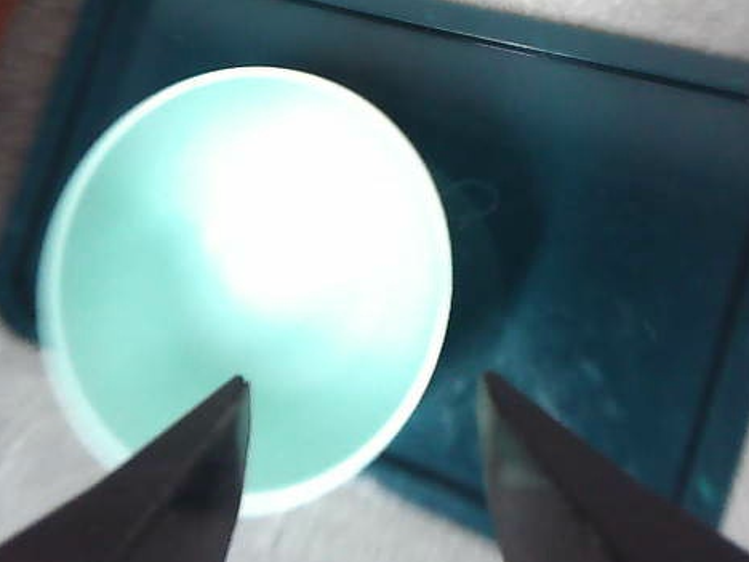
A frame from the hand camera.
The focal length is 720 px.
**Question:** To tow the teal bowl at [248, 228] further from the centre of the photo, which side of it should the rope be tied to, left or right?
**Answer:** left

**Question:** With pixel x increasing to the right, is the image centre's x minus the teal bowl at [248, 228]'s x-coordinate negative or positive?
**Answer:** positive

